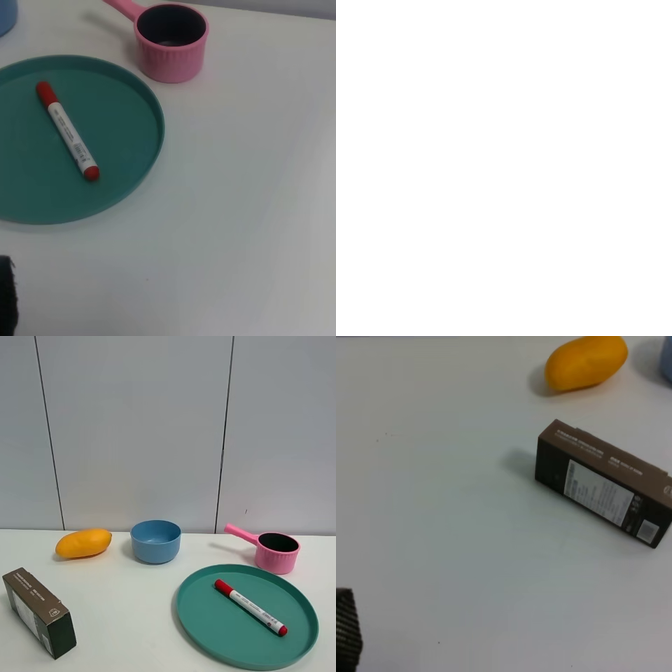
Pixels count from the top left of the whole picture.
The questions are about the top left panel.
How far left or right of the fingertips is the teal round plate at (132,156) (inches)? left by 2.2 in
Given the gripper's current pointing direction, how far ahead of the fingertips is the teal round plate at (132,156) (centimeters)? roughly 35.1 cm
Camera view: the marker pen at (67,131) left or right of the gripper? left
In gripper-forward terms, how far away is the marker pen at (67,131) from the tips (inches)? roughly 14.0 in
